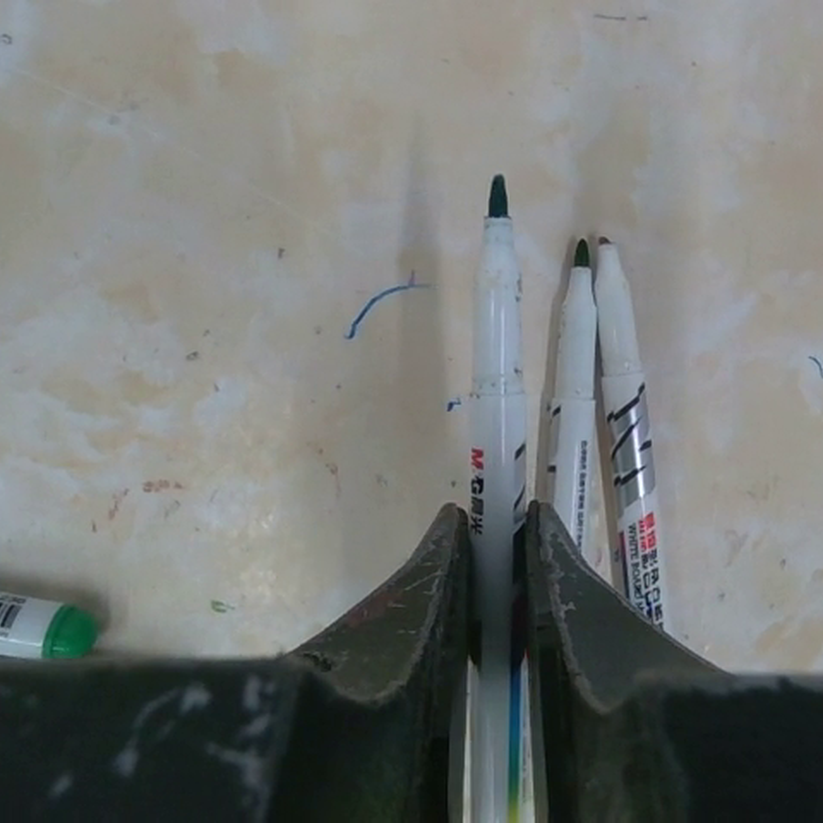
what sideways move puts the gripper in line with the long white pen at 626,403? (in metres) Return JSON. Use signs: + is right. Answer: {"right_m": 0.027}
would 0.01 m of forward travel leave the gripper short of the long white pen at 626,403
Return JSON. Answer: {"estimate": true}
